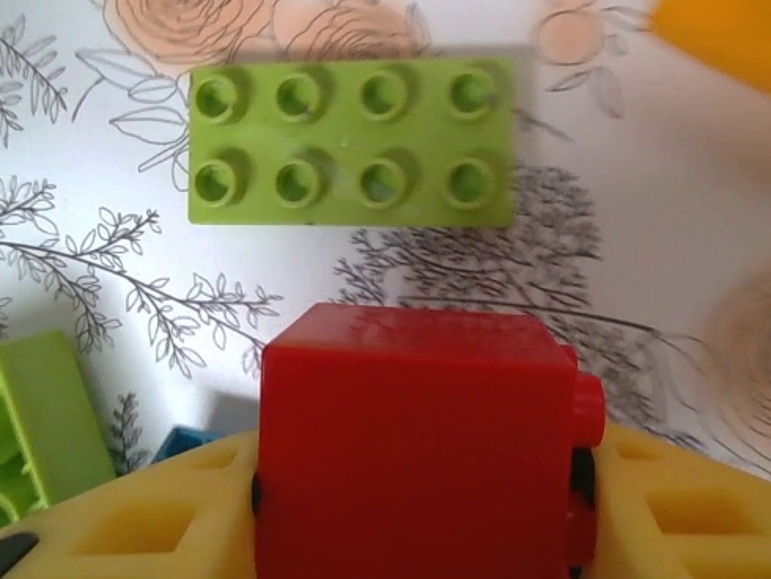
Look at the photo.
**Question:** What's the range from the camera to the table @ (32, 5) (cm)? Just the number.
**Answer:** 13.7

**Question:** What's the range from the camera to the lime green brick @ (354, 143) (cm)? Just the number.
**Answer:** 11.5

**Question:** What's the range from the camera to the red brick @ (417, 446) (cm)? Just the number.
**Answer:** 7.4

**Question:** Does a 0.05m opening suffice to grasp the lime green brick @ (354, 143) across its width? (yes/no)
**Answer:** yes

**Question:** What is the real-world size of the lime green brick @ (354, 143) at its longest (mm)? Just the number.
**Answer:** 63

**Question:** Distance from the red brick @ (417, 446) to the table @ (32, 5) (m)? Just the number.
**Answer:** 0.132

